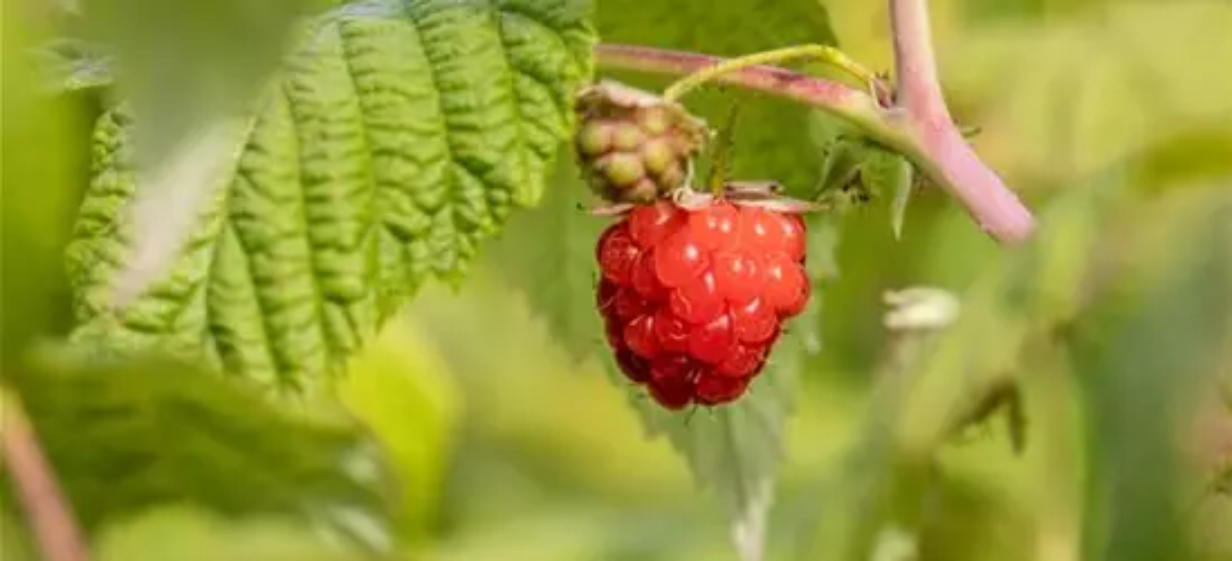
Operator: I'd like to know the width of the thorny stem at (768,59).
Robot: 0.1 cm
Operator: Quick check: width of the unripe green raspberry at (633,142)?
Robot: 1.0 cm
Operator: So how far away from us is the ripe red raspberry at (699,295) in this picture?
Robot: 35.0 cm
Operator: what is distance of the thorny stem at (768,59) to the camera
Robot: 32.8 cm
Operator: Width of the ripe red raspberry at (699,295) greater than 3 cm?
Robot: no
